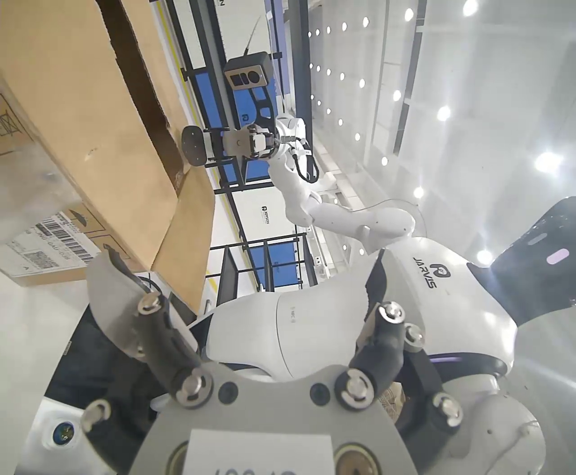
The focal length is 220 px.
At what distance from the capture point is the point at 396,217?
0.569m

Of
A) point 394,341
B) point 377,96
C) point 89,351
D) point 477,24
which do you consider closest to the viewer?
point 394,341

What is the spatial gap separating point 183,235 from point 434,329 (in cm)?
41.3

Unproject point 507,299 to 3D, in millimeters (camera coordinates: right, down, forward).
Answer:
(423, 106, 362)

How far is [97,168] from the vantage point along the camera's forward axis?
0.163 meters

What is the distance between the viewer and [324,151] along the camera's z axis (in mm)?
6024

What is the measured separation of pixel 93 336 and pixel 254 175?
336.2cm

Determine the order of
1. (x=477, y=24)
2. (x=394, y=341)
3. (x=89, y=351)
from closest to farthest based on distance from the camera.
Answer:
(x=394, y=341), (x=89, y=351), (x=477, y=24)

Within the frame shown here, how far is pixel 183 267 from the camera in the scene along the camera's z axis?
287mm

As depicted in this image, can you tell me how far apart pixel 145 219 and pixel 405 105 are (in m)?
5.197

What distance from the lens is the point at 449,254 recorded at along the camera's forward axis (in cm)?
41.9

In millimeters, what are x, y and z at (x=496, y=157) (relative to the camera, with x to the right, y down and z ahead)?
(3286, -1248, 2967)

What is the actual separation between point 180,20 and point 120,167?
3.221m

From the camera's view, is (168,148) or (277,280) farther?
(277,280)

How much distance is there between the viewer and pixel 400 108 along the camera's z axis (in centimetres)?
400.8

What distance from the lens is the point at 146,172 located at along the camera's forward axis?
227mm

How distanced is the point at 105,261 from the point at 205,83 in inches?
127.23

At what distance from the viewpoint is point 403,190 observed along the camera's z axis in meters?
4.609

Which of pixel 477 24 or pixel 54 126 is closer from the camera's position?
pixel 54 126

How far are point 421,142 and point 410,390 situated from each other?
5036 mm

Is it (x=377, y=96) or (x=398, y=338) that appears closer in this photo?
(x=398, y=338)

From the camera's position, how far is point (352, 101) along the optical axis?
493.6 cm

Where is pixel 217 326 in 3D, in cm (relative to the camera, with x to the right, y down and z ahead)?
(-13.9, 20.5, 51.3)
